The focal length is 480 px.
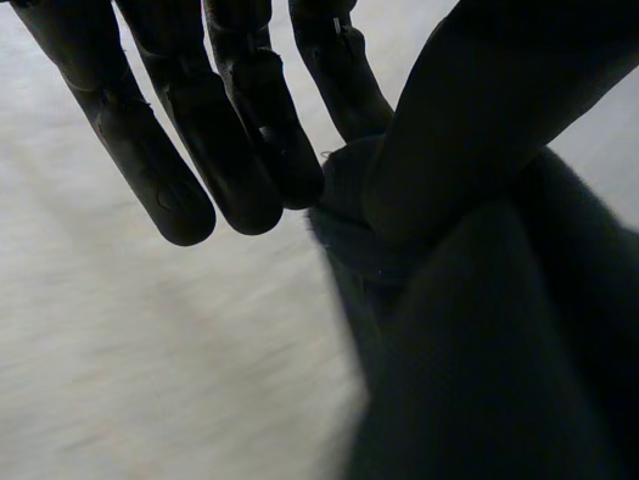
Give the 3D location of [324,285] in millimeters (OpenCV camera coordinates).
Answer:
(6, 55, 580)

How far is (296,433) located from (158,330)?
18.0 centimetres

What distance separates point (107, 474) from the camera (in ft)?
1.421

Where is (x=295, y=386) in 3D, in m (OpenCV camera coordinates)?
(-0.027, 0.160, 0.521)

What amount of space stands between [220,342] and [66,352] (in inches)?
5.97

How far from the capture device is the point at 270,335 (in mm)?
534

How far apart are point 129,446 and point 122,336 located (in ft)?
0.346

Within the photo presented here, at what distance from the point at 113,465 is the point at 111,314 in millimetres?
144

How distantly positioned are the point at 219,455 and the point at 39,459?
161 millimetres

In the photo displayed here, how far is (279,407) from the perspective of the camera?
50.7 cm

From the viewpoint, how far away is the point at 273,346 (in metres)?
0.531

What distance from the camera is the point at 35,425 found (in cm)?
43.0

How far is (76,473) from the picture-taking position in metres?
0.426

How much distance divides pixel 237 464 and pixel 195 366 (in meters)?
0.106

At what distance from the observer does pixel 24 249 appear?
1.594ft

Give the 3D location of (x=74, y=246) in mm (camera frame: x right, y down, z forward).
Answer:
(-262, 7, 502)

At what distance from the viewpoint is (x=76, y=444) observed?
0.434 metres

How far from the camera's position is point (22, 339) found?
0.454m
